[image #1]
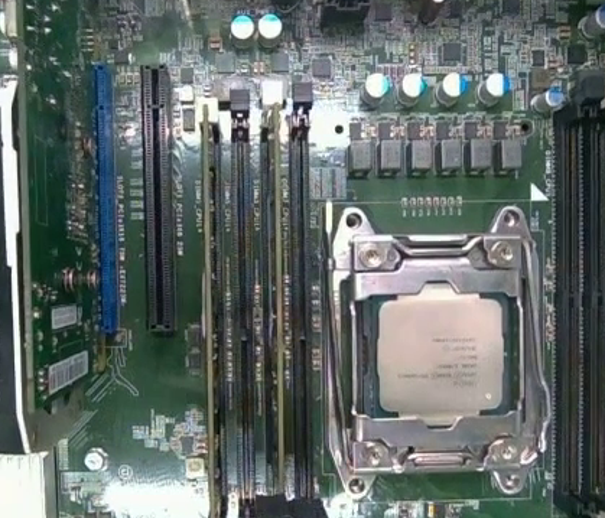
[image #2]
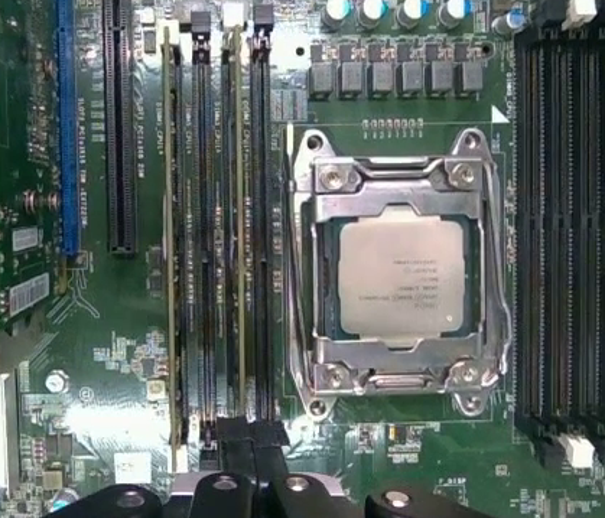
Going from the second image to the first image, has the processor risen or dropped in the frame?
Dropped
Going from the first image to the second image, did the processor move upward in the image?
Yes
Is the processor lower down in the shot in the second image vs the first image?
No
